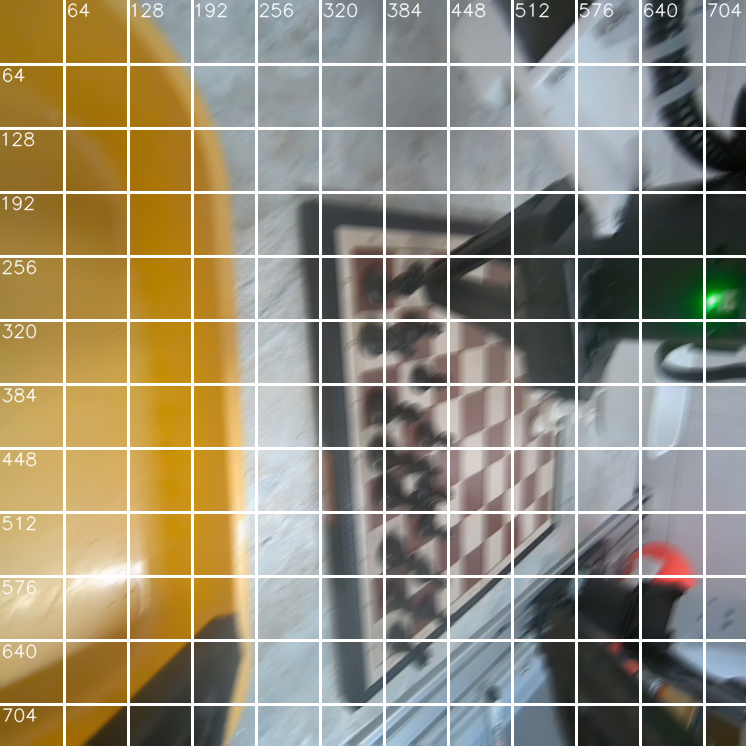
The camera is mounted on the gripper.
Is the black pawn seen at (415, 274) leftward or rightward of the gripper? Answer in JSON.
{"result": "right"}
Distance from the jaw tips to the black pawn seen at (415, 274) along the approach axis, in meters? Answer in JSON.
{"result_m": 0.191}
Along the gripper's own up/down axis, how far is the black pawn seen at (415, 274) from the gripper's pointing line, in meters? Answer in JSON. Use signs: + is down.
{"down_m": -0.038}
